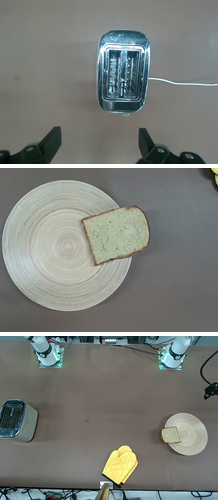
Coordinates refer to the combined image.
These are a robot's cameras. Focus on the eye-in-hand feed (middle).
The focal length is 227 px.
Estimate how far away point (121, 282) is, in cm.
53.8
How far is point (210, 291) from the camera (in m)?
0.578
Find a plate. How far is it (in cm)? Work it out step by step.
Position in the image: (48, 249)
Edge pixels: (47, 183), (80, 309)
Apparent span = √((80 − 47)² + (309 − 183)²) = 130 px
Actual span ≈ 30.4 cm
Distance from the camera = focal length × actual span ÷ apparent span = 227 × 30.4 ÷ 130 = 53.1 cm
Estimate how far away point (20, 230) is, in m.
0.532
